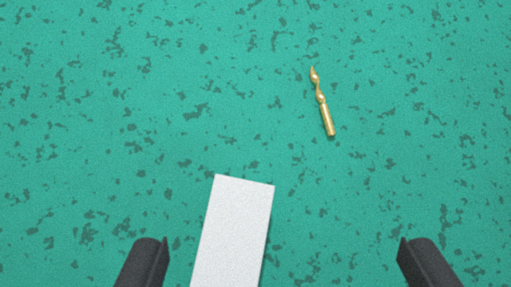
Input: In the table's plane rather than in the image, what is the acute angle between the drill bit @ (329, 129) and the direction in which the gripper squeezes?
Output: about 77 degrees
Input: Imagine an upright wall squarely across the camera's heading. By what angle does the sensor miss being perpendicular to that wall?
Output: about 16 degrees
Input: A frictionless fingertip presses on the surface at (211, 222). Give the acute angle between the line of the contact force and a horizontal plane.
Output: about 90 degrees
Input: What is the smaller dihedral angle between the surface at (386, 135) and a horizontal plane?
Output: about 0 degrees
